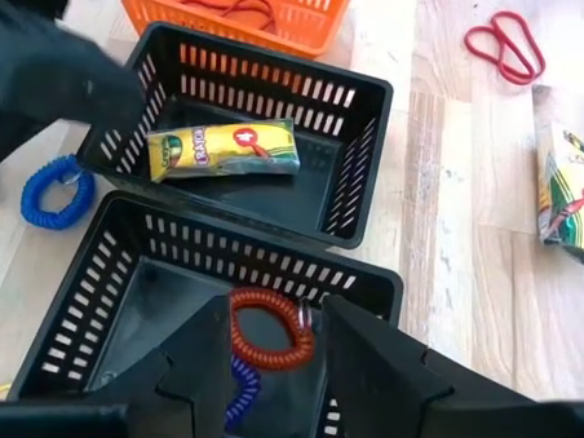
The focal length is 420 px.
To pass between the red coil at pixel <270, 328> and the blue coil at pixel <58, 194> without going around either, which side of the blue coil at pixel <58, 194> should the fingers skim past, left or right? Right.
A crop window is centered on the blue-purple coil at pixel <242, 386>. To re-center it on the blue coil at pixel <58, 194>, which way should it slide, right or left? Left.
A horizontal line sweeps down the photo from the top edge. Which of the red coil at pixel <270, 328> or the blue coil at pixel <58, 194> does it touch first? The blue coil.
